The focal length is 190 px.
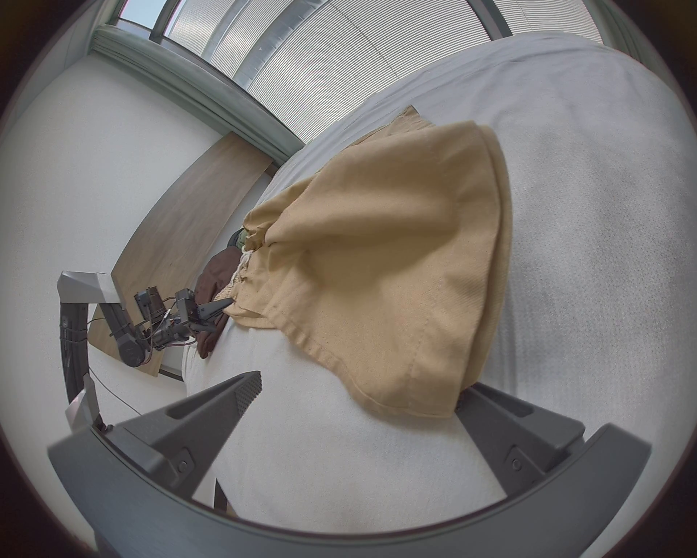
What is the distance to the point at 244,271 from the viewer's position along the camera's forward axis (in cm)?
34.8

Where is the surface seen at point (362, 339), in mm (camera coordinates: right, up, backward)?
(10, -41, -126)

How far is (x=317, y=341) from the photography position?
0.513 ft

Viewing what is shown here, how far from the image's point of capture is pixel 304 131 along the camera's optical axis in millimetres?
1054

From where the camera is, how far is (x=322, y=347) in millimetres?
150

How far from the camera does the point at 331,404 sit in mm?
121

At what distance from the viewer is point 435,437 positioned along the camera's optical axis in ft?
0.236

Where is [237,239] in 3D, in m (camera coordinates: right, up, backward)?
(-0.352, 0.127, -0.540)

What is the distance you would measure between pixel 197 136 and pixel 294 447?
1622 mm

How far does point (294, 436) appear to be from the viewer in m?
0.125

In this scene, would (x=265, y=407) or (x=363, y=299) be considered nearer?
(x=363, y=299)

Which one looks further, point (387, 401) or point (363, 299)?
point (363, 299)

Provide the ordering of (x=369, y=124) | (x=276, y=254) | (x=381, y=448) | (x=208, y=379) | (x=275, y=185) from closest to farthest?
1. (x=381, y=448)
2. (x=276, y=254)
3. (x=208, y=379)
4. (x=369, y=124)
5. (x=275, y=185)

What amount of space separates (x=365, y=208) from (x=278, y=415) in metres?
0.191

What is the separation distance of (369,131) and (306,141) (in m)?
1.062

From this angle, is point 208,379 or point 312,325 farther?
point 208,379

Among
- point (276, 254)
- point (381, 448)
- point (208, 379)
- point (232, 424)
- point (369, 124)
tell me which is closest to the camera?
point (232, 424)

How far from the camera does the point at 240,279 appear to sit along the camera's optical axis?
0.351 metres

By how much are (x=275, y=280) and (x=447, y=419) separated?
0.256 metres

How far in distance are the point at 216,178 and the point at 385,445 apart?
1346 millimetres

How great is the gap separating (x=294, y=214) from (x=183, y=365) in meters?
0.909

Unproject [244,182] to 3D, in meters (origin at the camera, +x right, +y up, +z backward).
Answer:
(-0.657, 0.618, -1.025)

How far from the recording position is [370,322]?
0.412ft
